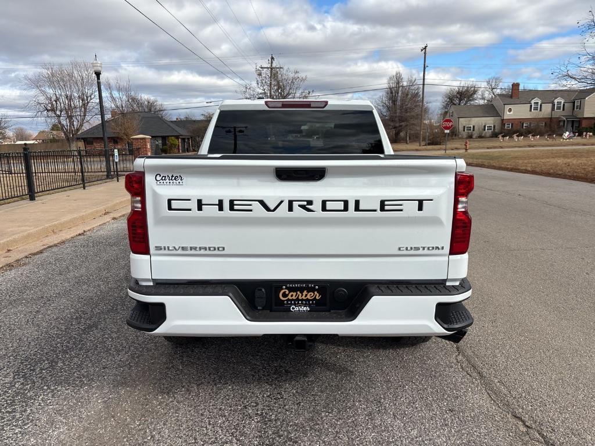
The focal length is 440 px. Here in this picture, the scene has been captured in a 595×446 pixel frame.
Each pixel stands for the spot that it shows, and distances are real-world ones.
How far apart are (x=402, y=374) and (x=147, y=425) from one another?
1817 mm

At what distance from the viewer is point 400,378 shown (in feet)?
10.5

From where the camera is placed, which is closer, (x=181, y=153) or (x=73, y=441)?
(x=73, y=441)

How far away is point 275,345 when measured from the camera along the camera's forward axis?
149 inches

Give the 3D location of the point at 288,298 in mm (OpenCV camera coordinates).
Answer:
(-59, 491, 2842)

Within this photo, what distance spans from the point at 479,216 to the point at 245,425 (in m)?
8.65

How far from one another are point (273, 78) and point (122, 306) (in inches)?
1660

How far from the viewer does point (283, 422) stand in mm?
2709

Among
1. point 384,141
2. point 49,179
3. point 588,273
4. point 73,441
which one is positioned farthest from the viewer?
point 49,179

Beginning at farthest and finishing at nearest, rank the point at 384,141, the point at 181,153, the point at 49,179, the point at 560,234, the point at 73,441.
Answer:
the point at 181,153
the point at 49,179
the point at 560,234
the point at 384,141
the point at 73,441

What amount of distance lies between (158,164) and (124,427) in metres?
1.61

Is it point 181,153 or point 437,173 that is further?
point 181,153

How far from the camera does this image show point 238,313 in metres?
2.76

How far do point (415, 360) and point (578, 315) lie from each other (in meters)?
2.05

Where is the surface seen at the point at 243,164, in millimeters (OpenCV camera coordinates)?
(-324, -355, 2625)

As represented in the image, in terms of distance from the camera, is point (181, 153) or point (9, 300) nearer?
point (9, 300)

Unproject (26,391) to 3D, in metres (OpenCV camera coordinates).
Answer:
(-1.91, 1.19, 3.07)

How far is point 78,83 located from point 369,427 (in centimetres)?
5268

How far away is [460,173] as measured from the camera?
2.69 m

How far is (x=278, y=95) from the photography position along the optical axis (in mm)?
44781

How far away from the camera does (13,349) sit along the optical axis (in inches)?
147

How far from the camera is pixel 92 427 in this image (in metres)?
2.66

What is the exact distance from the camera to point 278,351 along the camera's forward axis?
3674 millimetres
